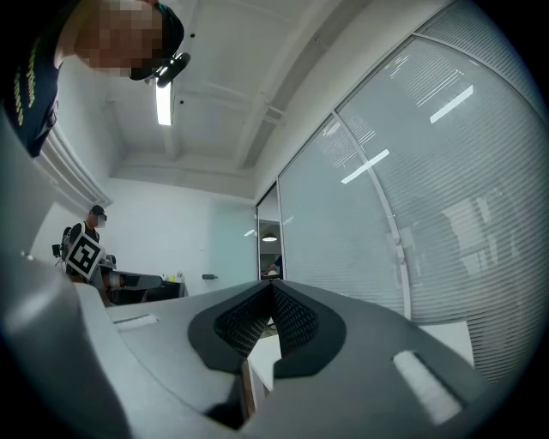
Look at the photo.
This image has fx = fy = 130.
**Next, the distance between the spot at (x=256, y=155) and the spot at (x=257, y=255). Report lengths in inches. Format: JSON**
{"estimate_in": 86.9}

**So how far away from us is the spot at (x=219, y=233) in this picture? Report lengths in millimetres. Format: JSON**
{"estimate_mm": 2098}

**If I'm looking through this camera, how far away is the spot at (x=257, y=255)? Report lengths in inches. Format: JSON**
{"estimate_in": 89.5}

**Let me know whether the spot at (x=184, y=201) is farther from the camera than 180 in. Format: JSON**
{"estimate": false}

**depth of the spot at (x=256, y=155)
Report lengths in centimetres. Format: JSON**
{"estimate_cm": 283.5}

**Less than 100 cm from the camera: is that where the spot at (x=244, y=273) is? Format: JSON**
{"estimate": false}

